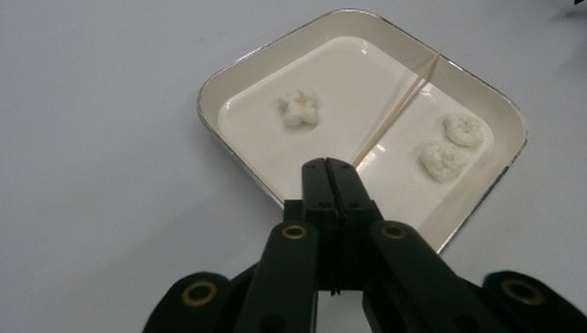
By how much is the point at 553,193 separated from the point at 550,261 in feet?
0.142

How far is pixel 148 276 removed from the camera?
5.31 inches

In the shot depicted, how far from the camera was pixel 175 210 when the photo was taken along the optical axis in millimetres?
151

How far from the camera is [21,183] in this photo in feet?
0.502

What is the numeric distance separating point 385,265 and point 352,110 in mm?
141

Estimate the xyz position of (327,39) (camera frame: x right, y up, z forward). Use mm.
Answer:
(25, 93, 220)

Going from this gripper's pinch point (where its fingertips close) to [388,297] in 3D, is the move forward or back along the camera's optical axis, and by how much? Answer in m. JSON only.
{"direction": "back", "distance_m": 0.050}

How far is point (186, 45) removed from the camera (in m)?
0.214

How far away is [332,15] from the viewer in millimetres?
213

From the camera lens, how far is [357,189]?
0.085 meters

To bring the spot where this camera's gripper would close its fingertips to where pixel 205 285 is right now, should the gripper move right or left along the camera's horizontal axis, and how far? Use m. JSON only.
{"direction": "left", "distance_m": 0.027}

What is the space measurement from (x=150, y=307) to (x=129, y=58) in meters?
0.161

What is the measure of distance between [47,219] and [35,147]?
47 millimetres

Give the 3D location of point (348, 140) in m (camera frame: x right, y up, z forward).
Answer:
(0.032, 0.015, 0.178)

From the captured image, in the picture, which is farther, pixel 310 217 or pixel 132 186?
pixel 132 186

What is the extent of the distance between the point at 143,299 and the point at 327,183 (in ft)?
0.330

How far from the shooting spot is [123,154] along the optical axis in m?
0.166

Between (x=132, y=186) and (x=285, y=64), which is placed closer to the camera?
(x=132, y=186)

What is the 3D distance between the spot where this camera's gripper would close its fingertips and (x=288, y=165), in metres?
0.055

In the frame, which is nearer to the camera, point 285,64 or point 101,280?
point 101,280

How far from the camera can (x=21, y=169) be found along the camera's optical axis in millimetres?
157

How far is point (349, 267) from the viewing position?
76 millimetres

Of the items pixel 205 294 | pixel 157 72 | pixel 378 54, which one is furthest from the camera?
pixel 378 54

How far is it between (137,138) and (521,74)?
270 millimetres

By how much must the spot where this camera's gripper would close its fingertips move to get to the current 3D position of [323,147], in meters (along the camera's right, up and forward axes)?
(0.007, 0.018, 0.061)

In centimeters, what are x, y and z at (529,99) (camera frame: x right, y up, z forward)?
(16.6, 4.8, 21.0)

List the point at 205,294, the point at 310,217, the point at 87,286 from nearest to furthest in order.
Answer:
the point at 205,294 → the point at 310,217 → the point at 87,286
